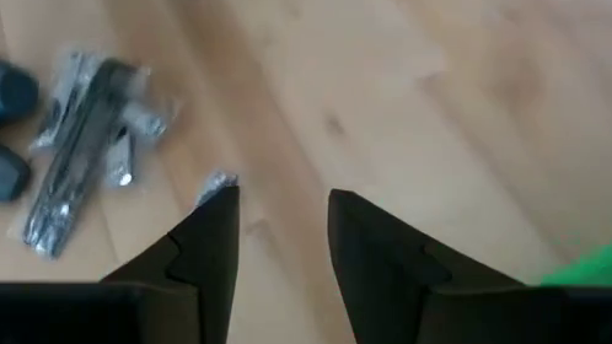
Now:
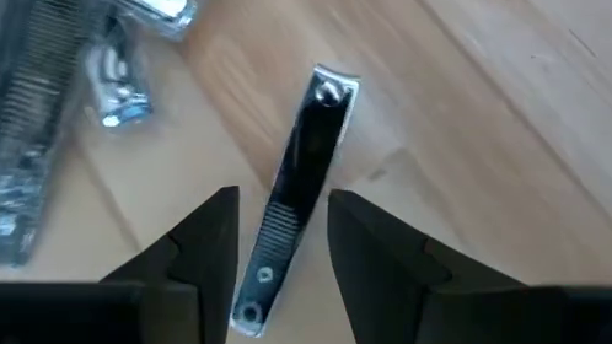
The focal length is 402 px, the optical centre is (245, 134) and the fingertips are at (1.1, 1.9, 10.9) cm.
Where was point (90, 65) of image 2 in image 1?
[108, 153]
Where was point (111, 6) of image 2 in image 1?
[123, 124]
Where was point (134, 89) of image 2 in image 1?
[126, 168]
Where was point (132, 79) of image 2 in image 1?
[126, 163]
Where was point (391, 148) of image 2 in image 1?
[258, 218]
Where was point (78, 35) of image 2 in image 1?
[104, 137]
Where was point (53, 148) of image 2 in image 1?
[82, 194]
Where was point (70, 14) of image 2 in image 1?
[103, 126]
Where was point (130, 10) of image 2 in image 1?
[132, 127]
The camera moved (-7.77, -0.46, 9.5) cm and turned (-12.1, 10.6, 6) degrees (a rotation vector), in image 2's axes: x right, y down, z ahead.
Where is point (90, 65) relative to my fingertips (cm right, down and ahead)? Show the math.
Same point in image 1: (108, 153)
Lens distortion: small
Corrected for the turn = (108, 153) rotated by (12.1, -10.6, -6) degrees = (15, 85)
Parallax in x = 15 − 90 = -75 px
Pixels from centre = 15 − 245 = -230 px
Depth = (focal length × move right − pixels from centre × move ahead) / parallax = (402 × (-7.77) − (-230) × 9.5) / (-75) = (-3123.54 − (-2185)) / (-75) = -938.54 / (-75) = 12.5 cm
Right of the camera = (x − centre x) × depth / focal length = (90 − 245) × 12.5 / 402 = -4.8 cm
Down from the camera = (y − centre y) × depth / focal length = (65 − 134) × 12.5 / 402 = -2.1 cm
From the fingertips = (right, down, depth) − fingertips = (-4.8, -2.1, 12.5) − (1.1, 1.9, 10.9) = (-5.9, -4.0, 1.6) cm
Would closing now pinch that exact spot? no
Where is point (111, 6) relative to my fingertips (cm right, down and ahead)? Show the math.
Same point in image 1: (123, 124)
Lens distortion: small
Corrected for the turn = (123, 124) rotated by (12.1, -10.6, -6) degrees = (26, 51)
Parallax in x = 26 − 111 = -85 px
Pixels from centre = 26 − 245 = -219 px
Depth = (focal length × move right − pixels from centre × move ahead) / parallax = (402 × (-7.77) − (-219) × 9.5) / (-85) = (-3123.54 − (-2080.5)) / (-85) = -1043.04 / (-85) = 12.3 cm
Right of the camera = (x − centre x) × depth / focal length = (111 − 245) × 12.3 / 402 = -4.1 cm
Down from the camera = (y − centre y) × depth / focal length = (6 − 134) × 12.3 / 402 = -3.9 cm
From the fingertips = (right, down, depth) − fingertips = (-4.1, -3.9, 12.3) − (1.1, 1.9, 10.9) = (-5.2, -5.8, 1.4) cm
Would closing now pinch that exact spot? no
